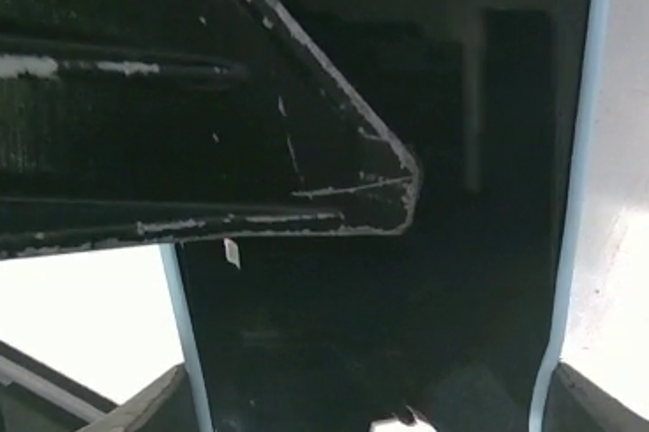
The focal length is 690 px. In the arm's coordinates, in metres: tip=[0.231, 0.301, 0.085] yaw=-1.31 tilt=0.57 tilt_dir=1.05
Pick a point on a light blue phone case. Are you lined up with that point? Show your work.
Light blue phone case: at (584, 127)
Spot straight below the gripper: (373, 376)
Error right in the image ≈ 0.036 m
Error up in the image ≈ 0.057 m
Image right, in the arm's axes = (cos(yaw), sin(yaw)) = (cos(-1.31), sin(-1.31)) = (0.258, -0.966)
Image up, in the arm's axes = (-sin(yaw), cos(yaw)) = (0.966, 0.258)
Move = error right · image right + error up · image up = 0.036 · (0.258, -0.966) + 0.057 · (0.966, 0.258) = (0.064, -0.020) m
Goal = tip + move = (0.231, 0.301) + (0.064, -0.020) = (0.295, 0.281) m
Distance to move = √(0.064² + (-0.020)²) = 0.067 m
Lined up (within 0.02 m)? 0.067 ≥ 0.02, so no
